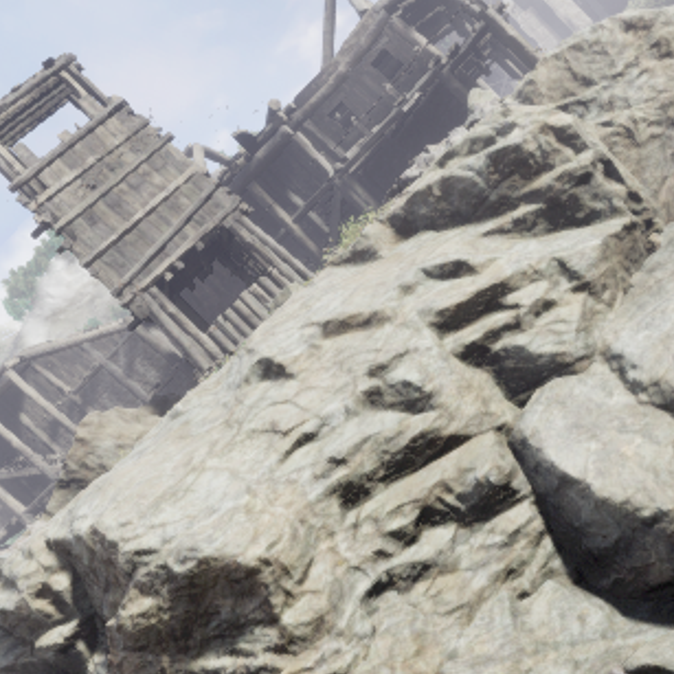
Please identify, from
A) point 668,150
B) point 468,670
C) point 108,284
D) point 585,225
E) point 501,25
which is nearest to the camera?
point 468,670

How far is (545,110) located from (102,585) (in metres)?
10.5

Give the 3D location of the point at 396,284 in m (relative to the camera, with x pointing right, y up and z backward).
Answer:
(1.00, 0.85, -11.02)

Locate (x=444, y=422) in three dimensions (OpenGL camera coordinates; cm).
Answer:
(151, -115, -947)

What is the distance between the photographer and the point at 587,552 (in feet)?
27.6

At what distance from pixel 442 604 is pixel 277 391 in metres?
3.80

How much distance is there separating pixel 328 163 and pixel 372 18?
17.7 ft

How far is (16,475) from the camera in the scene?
36347mm

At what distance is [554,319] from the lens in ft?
33.7

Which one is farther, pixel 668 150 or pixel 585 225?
pixel 668 150

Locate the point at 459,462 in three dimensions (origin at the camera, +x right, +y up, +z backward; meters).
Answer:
(1.68, -1.64, -9.21)

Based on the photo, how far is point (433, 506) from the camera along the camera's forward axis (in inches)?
354

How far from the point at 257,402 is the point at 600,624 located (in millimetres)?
5414

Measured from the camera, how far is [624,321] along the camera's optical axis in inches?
412

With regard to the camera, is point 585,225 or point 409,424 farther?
point 585,225

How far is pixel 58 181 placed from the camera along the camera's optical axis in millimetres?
18064

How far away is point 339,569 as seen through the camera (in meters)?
8.64

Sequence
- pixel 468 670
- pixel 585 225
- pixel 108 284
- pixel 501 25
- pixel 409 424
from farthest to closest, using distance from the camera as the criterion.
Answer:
pixel 501 25 > pixel 108 284 > pixel 585 225 > pixel 409 424 > pixel 468 670

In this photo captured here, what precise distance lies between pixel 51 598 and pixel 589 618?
7042 millimetres

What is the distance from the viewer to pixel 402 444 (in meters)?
9.25

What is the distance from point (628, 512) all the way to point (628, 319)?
12.3 ft

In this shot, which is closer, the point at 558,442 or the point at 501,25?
the point at 558,442

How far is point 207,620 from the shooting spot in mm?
8585
